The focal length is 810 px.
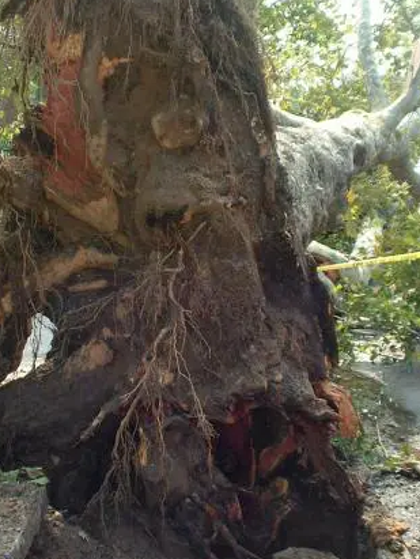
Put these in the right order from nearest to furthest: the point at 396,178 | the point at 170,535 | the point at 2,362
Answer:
the point at 170,535, the point at 2,362, the point at 396,178

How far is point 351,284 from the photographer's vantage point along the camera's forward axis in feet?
29.8

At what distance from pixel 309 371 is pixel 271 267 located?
0.70 m

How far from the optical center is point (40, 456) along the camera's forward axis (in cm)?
465

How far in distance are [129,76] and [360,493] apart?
8.98ft

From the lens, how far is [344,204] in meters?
7.81

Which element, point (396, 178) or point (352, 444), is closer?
point (352, 444)

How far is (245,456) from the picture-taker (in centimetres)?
475

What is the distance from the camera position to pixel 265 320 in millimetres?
4833

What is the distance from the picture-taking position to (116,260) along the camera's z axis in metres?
5.02

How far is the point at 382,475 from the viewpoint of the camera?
5857 mm

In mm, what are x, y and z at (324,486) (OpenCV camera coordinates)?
(654, 1183, 4680)

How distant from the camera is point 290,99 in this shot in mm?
10500

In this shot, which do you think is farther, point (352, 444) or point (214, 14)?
point (352, 444)

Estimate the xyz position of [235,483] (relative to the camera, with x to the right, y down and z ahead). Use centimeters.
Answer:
(15, 117, 469)

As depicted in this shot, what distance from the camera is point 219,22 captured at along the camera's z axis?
460 cm

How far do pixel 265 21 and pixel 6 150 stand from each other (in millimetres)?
9211

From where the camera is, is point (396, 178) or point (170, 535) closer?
point (170, 535)

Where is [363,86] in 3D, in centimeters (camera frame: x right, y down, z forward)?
(227, -286, 1201)

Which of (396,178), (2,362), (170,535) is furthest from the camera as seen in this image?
(396,178)

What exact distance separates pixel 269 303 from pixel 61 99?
1762 mm

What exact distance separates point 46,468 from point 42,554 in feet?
3.26

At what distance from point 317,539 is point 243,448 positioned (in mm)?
649
